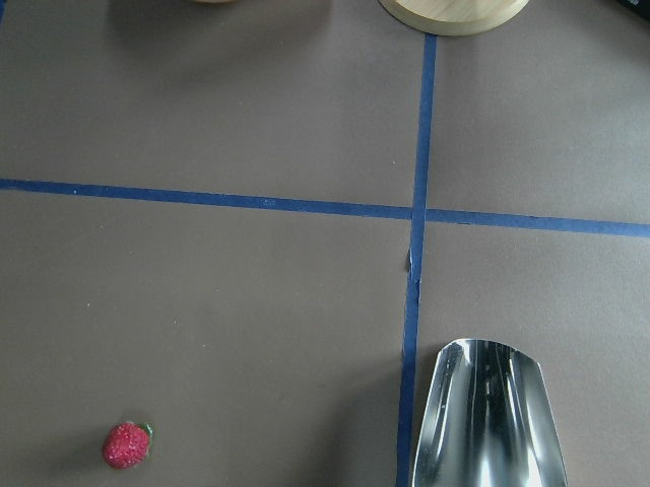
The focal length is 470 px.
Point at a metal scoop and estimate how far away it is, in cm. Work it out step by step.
Location: (489, 435)
Edges: (425, 412), (550, 412)
Size in pixels = 550 - 425 = 125 px
Real size ~ 8.4 cm
Depth = focal length * real size / size in pixels = 470 * 8.4 / 125 = 31.6 cm
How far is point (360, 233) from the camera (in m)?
0.369
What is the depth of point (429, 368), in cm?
34.7
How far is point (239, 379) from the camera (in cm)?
35.6
